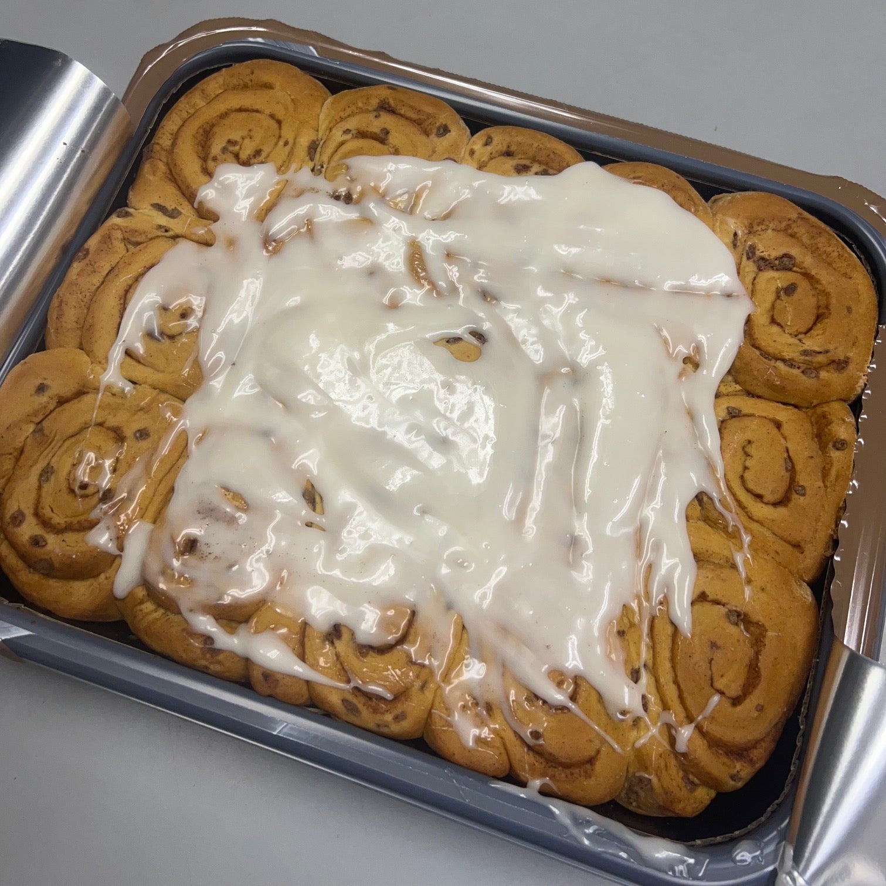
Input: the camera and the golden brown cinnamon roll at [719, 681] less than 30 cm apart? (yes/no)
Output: No
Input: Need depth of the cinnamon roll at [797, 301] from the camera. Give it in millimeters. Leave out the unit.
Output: 485
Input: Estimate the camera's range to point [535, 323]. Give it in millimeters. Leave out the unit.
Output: 484
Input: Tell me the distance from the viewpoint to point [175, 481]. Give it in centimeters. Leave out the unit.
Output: 46.8
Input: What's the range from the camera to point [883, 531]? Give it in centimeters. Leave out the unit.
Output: 46.6
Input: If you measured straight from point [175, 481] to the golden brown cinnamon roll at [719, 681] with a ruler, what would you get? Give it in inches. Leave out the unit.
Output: 9.1
